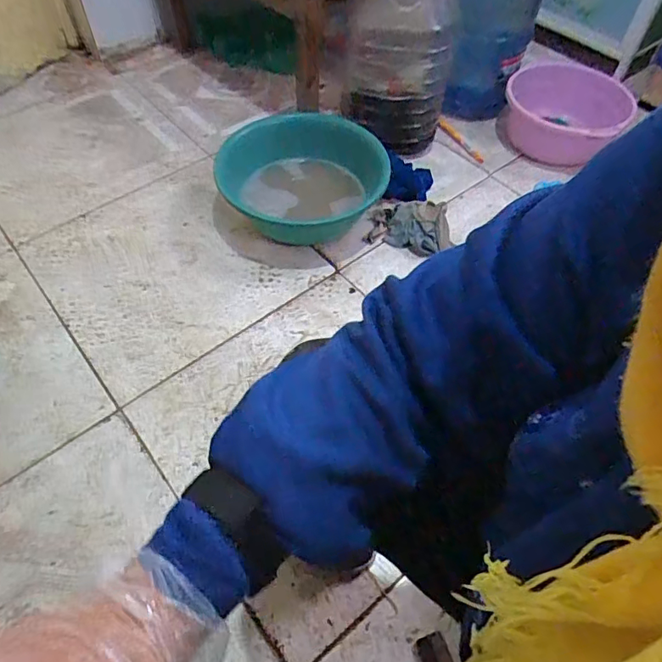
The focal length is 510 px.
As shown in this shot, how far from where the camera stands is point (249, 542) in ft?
0.87

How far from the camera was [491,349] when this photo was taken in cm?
27.7

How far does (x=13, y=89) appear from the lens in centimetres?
140.0

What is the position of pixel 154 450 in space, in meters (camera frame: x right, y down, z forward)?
(-0.286, 0.193, 0.819)

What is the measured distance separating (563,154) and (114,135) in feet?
3.69

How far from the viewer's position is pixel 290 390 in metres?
0.31

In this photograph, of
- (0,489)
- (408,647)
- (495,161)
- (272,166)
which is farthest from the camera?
(495,161)

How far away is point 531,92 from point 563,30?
308 millimetres

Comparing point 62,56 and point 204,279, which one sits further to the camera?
point 62,56

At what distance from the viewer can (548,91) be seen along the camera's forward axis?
133.1 cm

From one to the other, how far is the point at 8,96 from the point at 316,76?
33.80 inches

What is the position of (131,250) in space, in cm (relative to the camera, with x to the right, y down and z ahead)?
(-41.1, -16.4, 103.4)

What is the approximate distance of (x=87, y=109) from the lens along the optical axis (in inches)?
54.50

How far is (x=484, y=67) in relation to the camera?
4.022 ft

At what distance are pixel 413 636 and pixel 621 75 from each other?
1470 mm

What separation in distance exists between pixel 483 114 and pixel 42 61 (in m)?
1.20

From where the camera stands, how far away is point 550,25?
1415mm

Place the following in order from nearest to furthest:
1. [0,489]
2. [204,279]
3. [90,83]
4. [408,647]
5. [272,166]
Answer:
[408,647] → [0,489] → [204,279] → [272,166] → [90,83]

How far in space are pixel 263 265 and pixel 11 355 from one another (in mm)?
494

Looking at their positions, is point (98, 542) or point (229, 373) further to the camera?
point (229, 373)

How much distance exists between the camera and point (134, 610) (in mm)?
232

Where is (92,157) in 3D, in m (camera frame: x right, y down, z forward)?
(-0.576, -0.419, 1.214)

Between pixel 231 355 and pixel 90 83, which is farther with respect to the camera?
pixel 90 83
